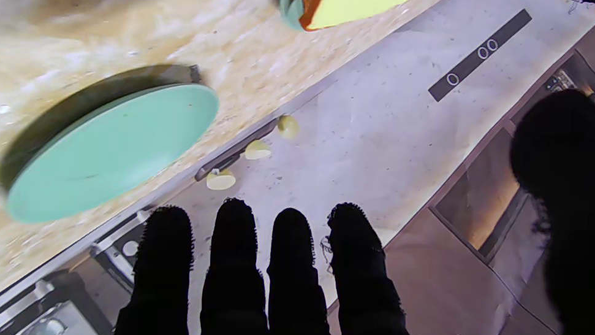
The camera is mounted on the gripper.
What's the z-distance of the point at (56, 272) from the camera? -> 47.1 cm.
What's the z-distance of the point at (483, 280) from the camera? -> 61.9 cm.
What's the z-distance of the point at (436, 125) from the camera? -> 69.8 cm.
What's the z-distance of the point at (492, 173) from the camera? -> 69.2 cm.
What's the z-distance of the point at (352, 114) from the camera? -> 66.6 cm.
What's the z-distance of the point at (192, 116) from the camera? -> 32.5 cm.
